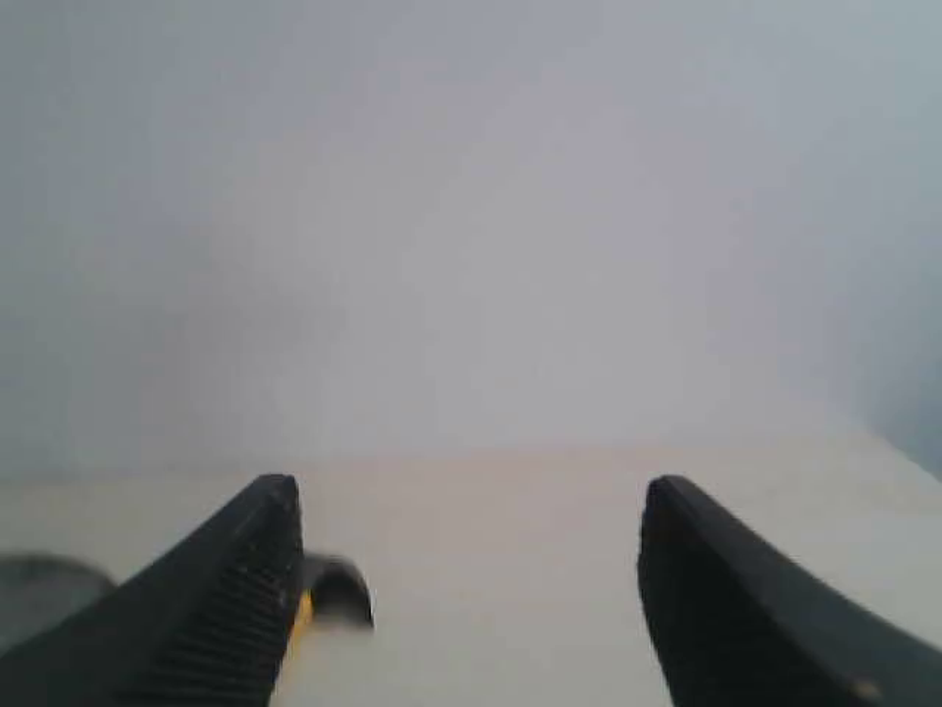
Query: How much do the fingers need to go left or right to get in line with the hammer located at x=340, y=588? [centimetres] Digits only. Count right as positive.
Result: -8.6
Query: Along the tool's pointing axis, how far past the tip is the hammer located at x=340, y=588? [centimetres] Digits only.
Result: 30.6
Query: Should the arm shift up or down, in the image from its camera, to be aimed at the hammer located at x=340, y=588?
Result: down
